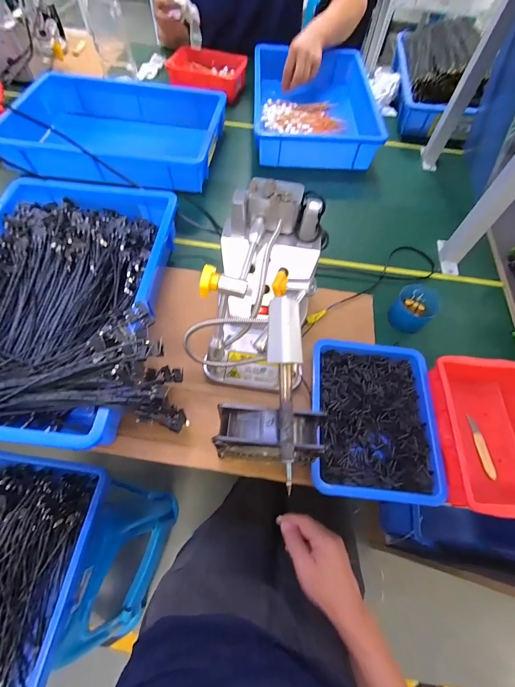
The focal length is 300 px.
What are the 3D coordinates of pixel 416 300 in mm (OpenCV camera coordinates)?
(267, -72, 505)

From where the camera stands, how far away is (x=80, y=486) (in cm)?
60.3

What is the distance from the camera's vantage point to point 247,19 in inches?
35.26

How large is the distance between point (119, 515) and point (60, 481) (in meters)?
0.187

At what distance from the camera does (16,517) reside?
0.520 metres

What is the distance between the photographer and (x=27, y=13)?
0.745 m

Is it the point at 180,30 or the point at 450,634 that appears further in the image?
the point at 450,634

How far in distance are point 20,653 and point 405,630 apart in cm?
143.4

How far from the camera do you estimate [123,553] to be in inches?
36.73

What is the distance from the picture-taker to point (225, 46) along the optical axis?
0.950 m

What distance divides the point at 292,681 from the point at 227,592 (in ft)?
0.450

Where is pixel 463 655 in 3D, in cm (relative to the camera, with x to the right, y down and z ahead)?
(77.7, 117.7, 113.8)

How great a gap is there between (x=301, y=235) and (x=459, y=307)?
1.142 ft

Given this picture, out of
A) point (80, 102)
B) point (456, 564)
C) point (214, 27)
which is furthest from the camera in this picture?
point (214, 27)

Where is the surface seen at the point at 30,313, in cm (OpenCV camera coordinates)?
(-34.6, -4.6, 45.9)

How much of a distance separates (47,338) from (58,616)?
0.441 m

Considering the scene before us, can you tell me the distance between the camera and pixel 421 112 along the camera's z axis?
749mm

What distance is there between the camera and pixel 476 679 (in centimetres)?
110.6

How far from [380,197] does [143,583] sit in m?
1.185

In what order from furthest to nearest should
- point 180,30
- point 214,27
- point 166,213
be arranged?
point 214,27, point 180,30, point 166,213

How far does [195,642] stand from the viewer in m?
0.409

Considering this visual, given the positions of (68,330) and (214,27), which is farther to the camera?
(214,27)

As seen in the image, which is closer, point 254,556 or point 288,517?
point 288,517
